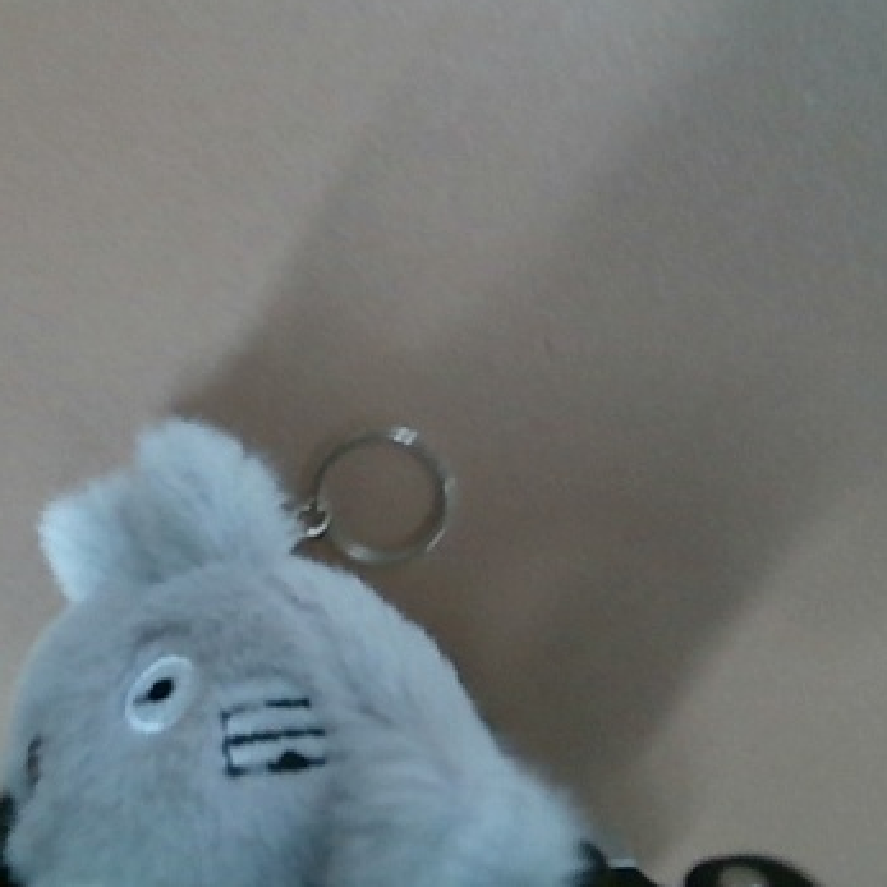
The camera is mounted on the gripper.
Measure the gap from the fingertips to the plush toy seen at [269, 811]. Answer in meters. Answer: ~0.060 m
